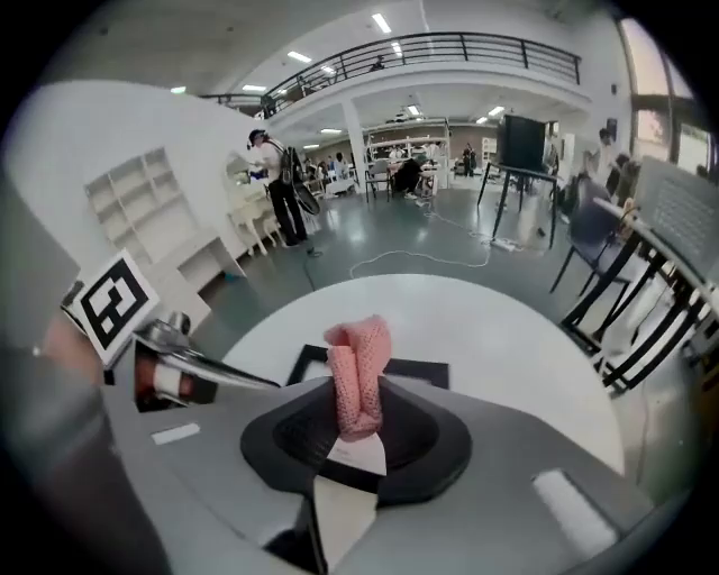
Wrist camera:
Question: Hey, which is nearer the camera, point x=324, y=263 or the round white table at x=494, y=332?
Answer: the round white table at x=494, y=332

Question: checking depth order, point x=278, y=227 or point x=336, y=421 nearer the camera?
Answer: point x=336, y=421

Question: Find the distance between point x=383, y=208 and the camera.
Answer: 272.4 cm

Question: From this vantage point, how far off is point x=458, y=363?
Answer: 15.0 cm

